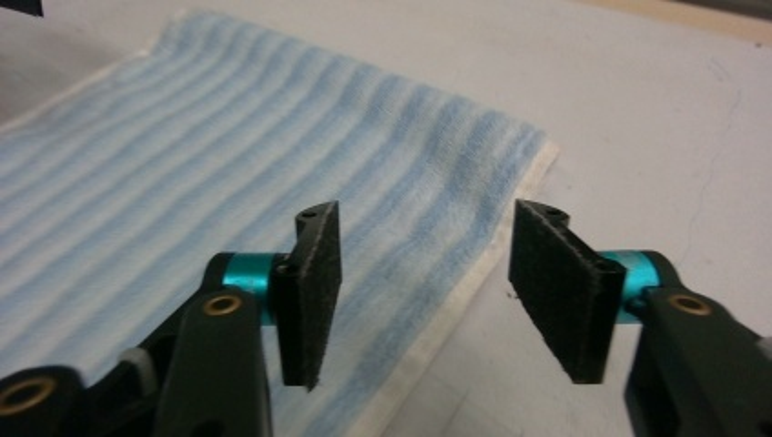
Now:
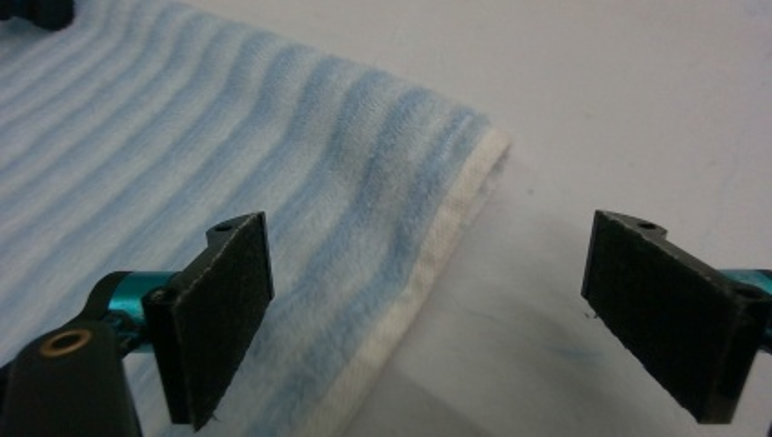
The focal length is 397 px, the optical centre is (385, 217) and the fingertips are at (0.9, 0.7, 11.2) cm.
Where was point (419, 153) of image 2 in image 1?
[501, 152]
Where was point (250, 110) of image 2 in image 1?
[361, 118]
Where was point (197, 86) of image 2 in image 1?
[316, 99]
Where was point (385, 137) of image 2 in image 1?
[473, 140]
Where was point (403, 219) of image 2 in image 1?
[489, 195]
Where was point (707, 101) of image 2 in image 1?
[691, 134]
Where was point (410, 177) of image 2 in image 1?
[494, 167]
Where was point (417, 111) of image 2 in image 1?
[497, 125]
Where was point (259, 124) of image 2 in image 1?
[369, 129]
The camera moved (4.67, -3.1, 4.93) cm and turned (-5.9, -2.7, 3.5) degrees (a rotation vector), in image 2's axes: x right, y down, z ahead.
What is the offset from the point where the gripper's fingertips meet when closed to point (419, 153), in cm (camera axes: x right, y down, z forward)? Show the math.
Same point in image 1: (501, 152)
Lens distortion: small
Corrected for the turn = (501, 152) rotated by (5.9, 2.7, -3.5) degrees = (519, 100)
Disparity in x = 519 - 419 = 100 px
Pixels from centre = 519 - 385 = 134 px
Depth = (focal length * move right - pixels from centre * move ahead) / disparity = (397 * 4.67 - 134 * 4.93) / 100 = (1853.99 - 660.62) / 100 = 1193.37 / 100 = 11.9 cm
Right of the camera = (x - centre x) * depth / focal length = (419 - 385) * 11.9 / 397 = 1.0 cm
Down from the camera = (y - centre y) * depth / focal length = (153 - 217) * 11.9 / 397 = -1.9 cm
Offset = (right, down, depth) - fingertips = (1.0, -1.9, 11.9) - (0.9, 0.7, 11.2) = (0.1, -2.6, 0.7) cm
Is that point where the fingertips would close? no
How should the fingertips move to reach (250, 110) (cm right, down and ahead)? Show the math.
Same point in image 1: (361, 118)
Lens distortion: small
Corrected for the turn = (361, 118) rotated by (5.9, 2.7, -3.5) degrees = (372, 75)
Disparity in x = 372 - 250 = 122 px
Pixels from centre = 372 - 385 = -13 px
Depth = (focal length * move right - pixels from centre * move ahead) / disparity = (397 * 4.67 - (-13) * 4.93) / 122 = (1853.99 - (-64.09)) / 122 = 1918.08 / 122 = 15.7 cm
Right of the camera = (x - centre x) * depth / focal length = (250 - 385) * 15.7 / 397 = -5.3 cm
Down from the camera = (y - centre y) * depth / focal length = (110 - 217) * 15.7 / 397 = -4.2 cm
Offset = (right, down, depth) - fingertips = (-5.3, -4.2, 15.7) - (0.9, 0.7, 11.2) = (-6.2, -4.9, 4.5) cm
Is that point where the fingertips would close? no
